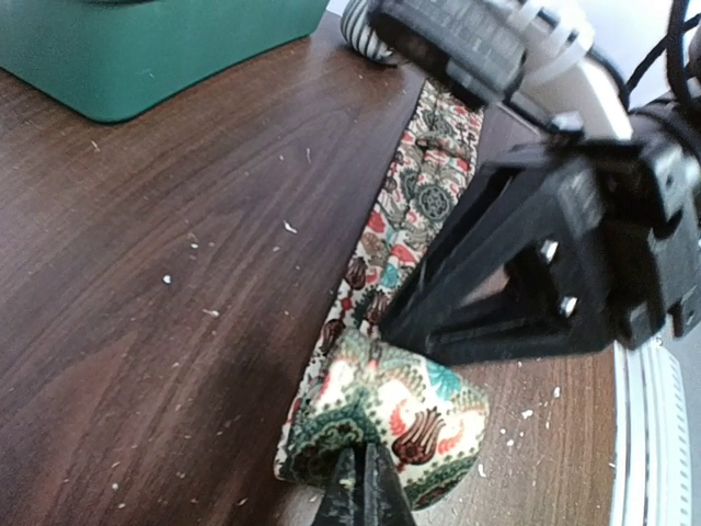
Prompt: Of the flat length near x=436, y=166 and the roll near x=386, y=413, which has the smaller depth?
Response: roll

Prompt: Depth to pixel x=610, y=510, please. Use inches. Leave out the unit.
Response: 6.1

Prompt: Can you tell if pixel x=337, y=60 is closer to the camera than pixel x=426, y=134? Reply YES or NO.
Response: NO.

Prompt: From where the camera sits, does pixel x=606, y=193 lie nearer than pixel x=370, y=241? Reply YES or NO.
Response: YES.

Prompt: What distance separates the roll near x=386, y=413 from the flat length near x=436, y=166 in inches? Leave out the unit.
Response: 8.1

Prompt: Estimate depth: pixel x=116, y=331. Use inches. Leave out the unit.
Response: 4.7

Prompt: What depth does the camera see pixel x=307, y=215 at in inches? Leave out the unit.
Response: 7.6

